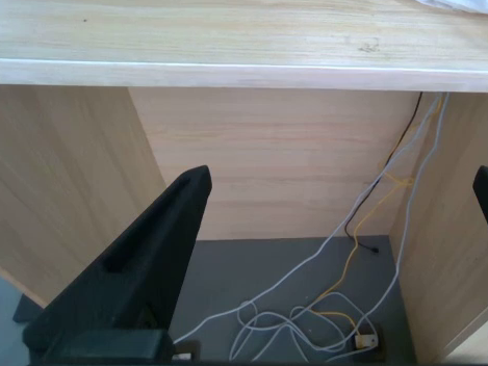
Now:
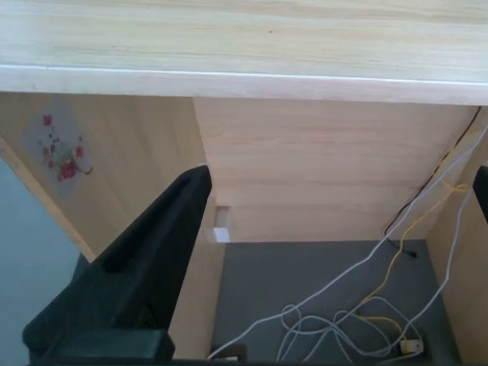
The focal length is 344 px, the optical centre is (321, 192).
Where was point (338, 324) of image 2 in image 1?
[294, 320]
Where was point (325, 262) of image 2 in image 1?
[285, 258]
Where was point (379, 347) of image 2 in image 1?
[333, 342]
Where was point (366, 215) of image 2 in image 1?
[324, 211]
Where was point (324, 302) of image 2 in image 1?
[281, 297]
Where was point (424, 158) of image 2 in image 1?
[372, 153]
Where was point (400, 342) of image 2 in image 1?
[354, 337]
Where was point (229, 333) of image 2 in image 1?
[184, 329]
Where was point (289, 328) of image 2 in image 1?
[245, 324]
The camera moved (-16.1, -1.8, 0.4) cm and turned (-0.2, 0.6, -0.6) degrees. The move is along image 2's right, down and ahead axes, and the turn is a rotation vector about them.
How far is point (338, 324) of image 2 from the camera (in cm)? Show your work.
Same point in image 1: (294, 320)
Lens distortion: small
Corrected for the turn = (294, 320) rotated by (0.2, -0.6, 0.6) degrees = (289, 318)
Parallax in x = 289 - 338 = -49 px
Pixels from centre = 289 - 321 = -32 px
Depth = (focal length * move right - pixels from centre * move ahead) / parallax = (344 * (-16.1) - (-32) * 0.4) / (-49) = (-5538.4 - (-12.8)) / (-49) = -5525.6 / (-49) = 112.8 cm
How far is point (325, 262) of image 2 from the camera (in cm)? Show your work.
Same point in image 1: (285, 258)
Lens distortion: small
Corrected for the turn = (285, 258) rotated by (0.2, -0.6, 0.6) degrees = (281, 256)
Parallax in x = 281 - 325 = -44 px
Pixels from centre = 281 - 321 = -40 px
Depth = (focal length * move right - pixels from centre * move ahead) / parallax = (344 * (-16.1) - (-40) * 0.4) / (-44) = (-5538.4 - (-16)) / (-44) = -5522.4 / (-44) = 125.5 cm
